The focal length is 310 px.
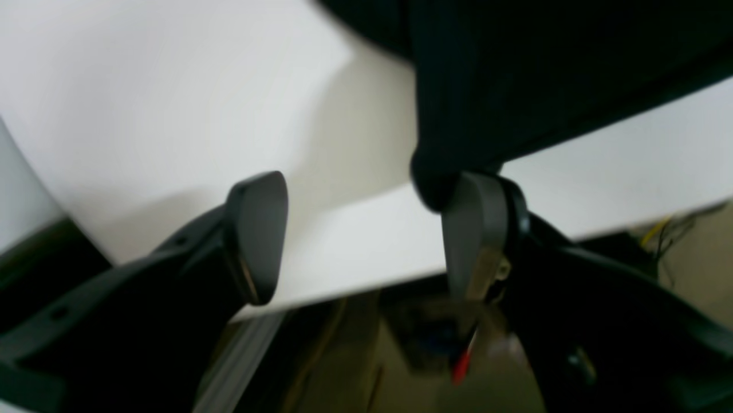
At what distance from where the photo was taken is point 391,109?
0.563ft

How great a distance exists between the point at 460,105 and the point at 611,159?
8.8 cm

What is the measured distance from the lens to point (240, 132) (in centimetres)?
19.9

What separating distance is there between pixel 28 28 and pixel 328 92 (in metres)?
0.21

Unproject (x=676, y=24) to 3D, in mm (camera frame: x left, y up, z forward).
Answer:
(-119, 72, 119)

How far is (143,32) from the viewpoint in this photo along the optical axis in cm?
18.3

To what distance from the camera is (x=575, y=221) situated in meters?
0.18

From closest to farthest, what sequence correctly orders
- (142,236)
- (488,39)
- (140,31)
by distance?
1. (488,39)
2. (140,31)
3. (142,236)

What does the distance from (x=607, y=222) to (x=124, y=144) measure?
1.054 feet

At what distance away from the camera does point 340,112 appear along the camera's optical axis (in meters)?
0.18

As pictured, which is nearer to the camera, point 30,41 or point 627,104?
point 627,104

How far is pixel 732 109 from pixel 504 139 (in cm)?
10.6

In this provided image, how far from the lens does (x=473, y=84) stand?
0.13 metres

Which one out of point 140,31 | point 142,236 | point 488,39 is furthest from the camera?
point 142,236

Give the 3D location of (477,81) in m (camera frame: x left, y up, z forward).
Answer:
(-0.045, 0.055, 0.132)

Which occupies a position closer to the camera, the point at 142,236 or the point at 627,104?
the point at 627,104

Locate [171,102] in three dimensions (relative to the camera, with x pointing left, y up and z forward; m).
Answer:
(0.130, 0.069, 0.200)

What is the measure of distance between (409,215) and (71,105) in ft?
0.83

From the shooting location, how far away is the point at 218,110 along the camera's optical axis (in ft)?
0.64

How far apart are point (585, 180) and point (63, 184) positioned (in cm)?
38.5

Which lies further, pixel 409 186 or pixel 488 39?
pixel 409 186

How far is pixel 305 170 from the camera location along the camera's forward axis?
7.93 inches

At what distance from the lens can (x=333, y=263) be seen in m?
0.23
